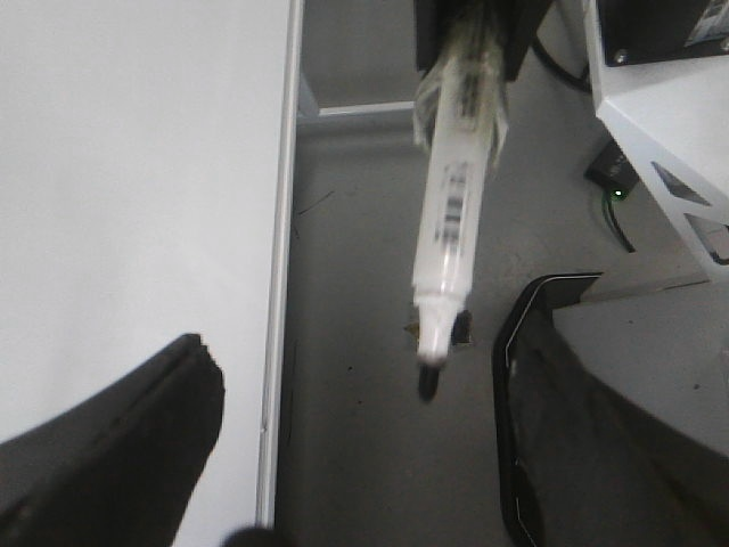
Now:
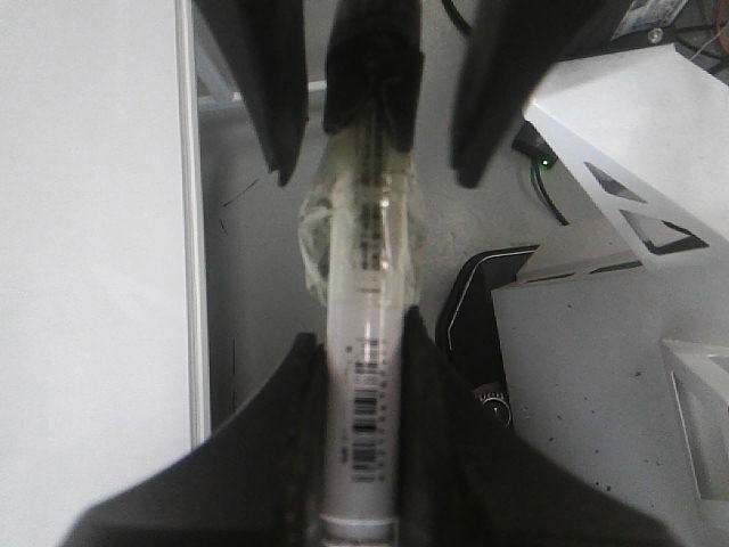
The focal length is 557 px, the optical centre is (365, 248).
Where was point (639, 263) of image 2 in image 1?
[705, 280]
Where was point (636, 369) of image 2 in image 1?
[694, 382]
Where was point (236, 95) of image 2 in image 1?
[321, 110]
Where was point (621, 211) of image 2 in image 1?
[685, 214]
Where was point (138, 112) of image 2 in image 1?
[250, 95]
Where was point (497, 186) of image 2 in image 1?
[566, 213]
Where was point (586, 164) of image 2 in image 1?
[652, 164]
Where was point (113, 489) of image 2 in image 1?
hidden
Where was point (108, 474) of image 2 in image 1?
hidden
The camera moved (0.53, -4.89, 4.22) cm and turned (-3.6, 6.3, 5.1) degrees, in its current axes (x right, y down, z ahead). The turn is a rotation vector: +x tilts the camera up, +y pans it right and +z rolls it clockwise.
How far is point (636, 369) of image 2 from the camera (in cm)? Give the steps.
Same point in image 1: (694, 382)
Lens distortion: small
Without the rotation = (694, 382) rotated by (3.6, -6.3, -5.1) degrees = (621, 314)
Parallax in y = 314 − 369 = -55 px
Pixels from centre = 314 − 248 = 66 px
Depth = (focal length × move down − pixels from centre × move ahead) ÷ parallax = (557 × (-4.89) − 66 × 4.22) ÷ (-55) = (-2723.73 − 278.52) ÷ (-55) = -3002.25 ÷ (-55) = 54.6 cm
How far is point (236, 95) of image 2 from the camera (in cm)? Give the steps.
Same point in image 1: (321, 110)
Lens distortion: small
Without the rotation = (321, 110) rotated by (3.6, -6.3, -5.1) degrees = (243, 77)
Parallax in y = 77 − 95 = -18 px
Pixels from centre = 77 − 248 = -171 px
Depth = (focal length × move down − pixels from centre × move ahead) ÷ parallax = (557 × (-4.89) − (-171) × 4.22) ÷ (-18) = (-2723.73 − (-721.62)) ÷ (-18) = -2002.11 ÷ (-18) = 111.2 cm
